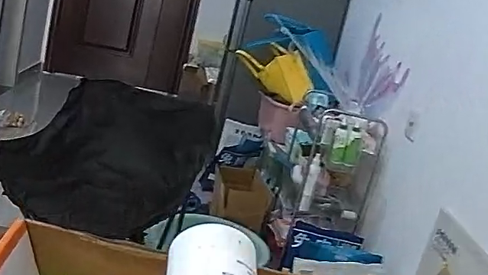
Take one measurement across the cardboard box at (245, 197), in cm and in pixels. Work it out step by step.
Actual span ~ 24.4 cm
Opposite edges: (214, 185), (269, 206)
Span in the image = sqrt((269 - 214)**2 + (206 - 185)**2) = 59 px
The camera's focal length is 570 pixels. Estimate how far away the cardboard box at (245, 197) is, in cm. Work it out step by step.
Depth = focal length * actual span / span in the image = 570 * 24.4 / 59 = 235.7 cm
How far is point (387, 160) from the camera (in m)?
1.948
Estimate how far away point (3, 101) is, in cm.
336.6
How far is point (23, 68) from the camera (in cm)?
413.7
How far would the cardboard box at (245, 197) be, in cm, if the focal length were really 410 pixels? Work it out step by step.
Depth = focal length * actual span / span in the image = 410 * 24.4 / 59 = 169.6 cm
